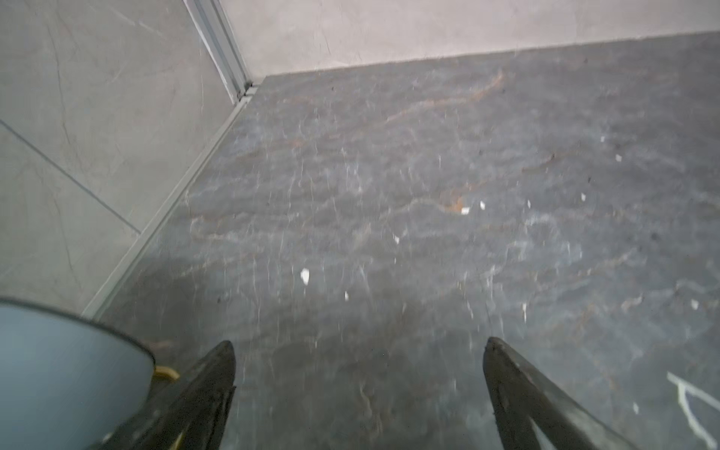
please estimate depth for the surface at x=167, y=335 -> About 0.168 metres from the camera.
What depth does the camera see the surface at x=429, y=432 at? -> Depth: 0.122 metres.
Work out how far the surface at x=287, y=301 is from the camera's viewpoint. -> The depth is 0.173 metres.
